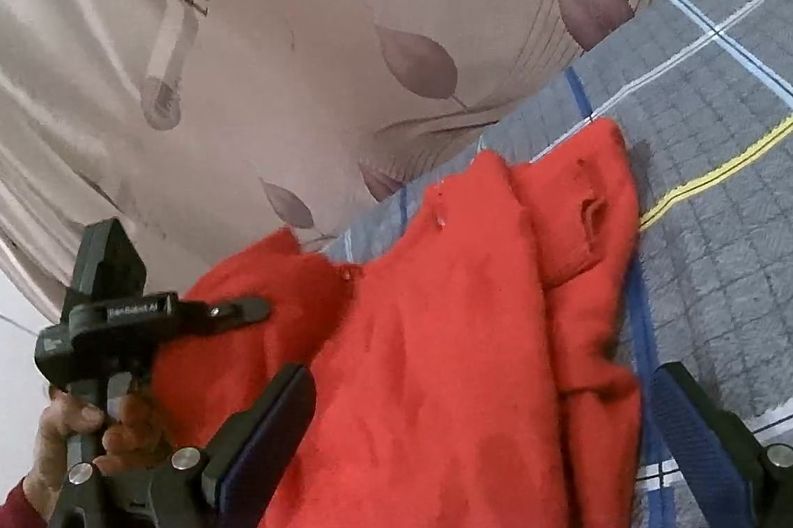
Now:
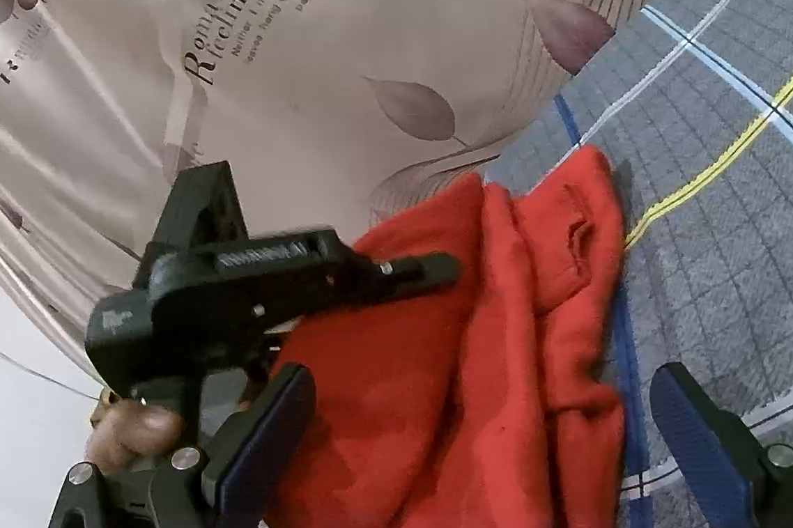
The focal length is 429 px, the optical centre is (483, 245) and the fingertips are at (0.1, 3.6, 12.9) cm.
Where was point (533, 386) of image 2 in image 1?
[544, 366]
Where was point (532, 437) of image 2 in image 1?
[542, 421]
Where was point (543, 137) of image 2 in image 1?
[551, 107]
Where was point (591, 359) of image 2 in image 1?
[606, 340]
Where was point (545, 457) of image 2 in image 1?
[558, 442]
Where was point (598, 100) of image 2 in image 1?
[615, 77]
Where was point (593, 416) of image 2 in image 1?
[609, 400]
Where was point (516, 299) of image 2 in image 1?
[525, 273]
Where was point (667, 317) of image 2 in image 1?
[693, 302]
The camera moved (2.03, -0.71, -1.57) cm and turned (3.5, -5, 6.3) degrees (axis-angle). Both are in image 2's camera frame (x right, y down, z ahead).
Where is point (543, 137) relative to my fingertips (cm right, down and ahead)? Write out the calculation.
Same point in image 1: (551, 107)
Lens distortion: small
Corrected for the turn = (551, 107) rotated by (-3.5, 5, -6.3) degrees = (574, 125)
Shift in x = 574 − 543 = 31 px
Pixels from centre = 574 − 483 = 91 px
Depth = (focal length × move right − pixels from centre × move ahead) ÷ shift = (429 × 2.03 − 91 × (-1.57)) ÷ 31 = (870.87 − (-142.87)) ÷ 31 = 1013.74 ÷ 31 = 32.7 cm
Right of the camera ≈ 4.6 cm
Down from the camera ≈ -8.5 cm
From the fingertips = (right, down, depth) − fingertips = (4.6, -8.5, 32.7) − (0.1, 3.6, 12.9) = (4.5, -12.1, 19.8) cm
Between the fingers? no
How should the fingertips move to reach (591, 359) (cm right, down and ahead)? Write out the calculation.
Same point in image 1: (606, 340)
Lens distortion: small
Corrected for the turn = (606, 340) rotated by (-3.5, 5, -6.3) degrees = (662, 354)
Shift in x = 662 − 591 = 71 px
Pixels from centre = 662 − 483 = 179 px
Depth = (focal length × move right − pixels from centre × move ahead) ÷ shift = (429 × 2.03 − 179 × (-1.57)) ÷ 71 = (870.87 − (-281.03)) ÷ 71 = 1151.9 ÷ 71 = 16.2 cm
Right of the camera ≈ 4.3 cm
Down from the camera ≈ 4.5 cm
From the fingertips = (right, down, depth) − fingertips = (4.3, 4.5, 16.2) − (0.1, 3.6, 12.9) = (4.2, 0.9, 3.3) cm
Between the fingers? no
